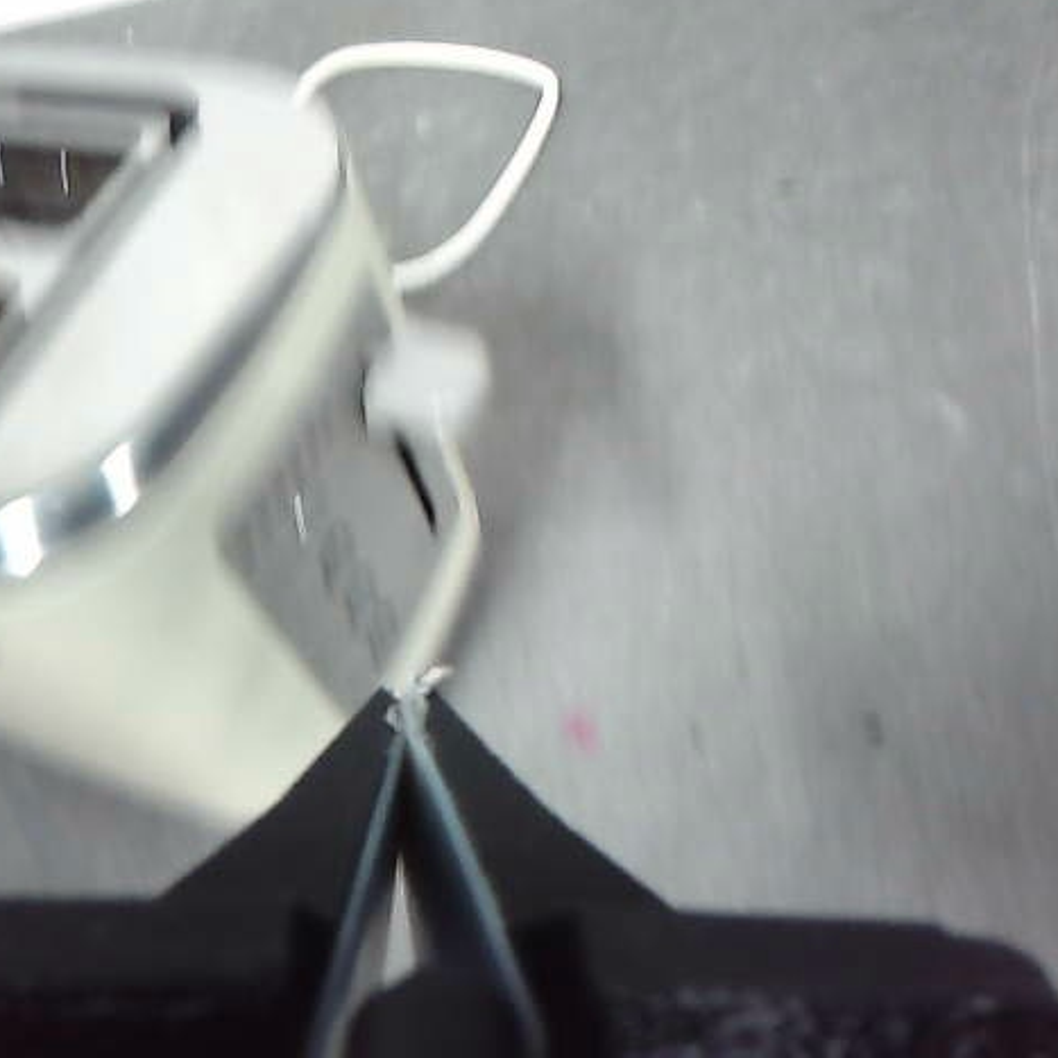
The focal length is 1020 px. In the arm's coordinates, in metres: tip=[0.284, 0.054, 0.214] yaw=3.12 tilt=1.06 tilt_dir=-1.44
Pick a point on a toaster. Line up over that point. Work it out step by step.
Toaster: pixel (46, 320)
Where the gripper would land: (601, 1038)
Offset right in the picture ~ -0.089 m
Offset up in the picture ~ 0.112 m
Picture right, in the arm's axes = (cos(yaw), sin(yaw)) = (cos(3.12), sin(3.12)) = (-1.000, 0.022)
Picture up, in the arm's axes = (-sin(yaw), cos(yaw)) = (-0.022, -1.000)
Move = offset right * picture right + offset up * picture up = -0.089 * (-1.000, 0.022) + 0.112 * (-0.022, -1.000) = (0.087, -0.114) m
Goal = tip + move = (0.284, 0.054) + (0.087, -0.114) = (0.371, -0.060) m
Distance to move = sqrt(0.087**2 + (-0.114)**2) = 0.143 m
Already lined up (within 0.02 m)? 0.143 >= 0.02, so no
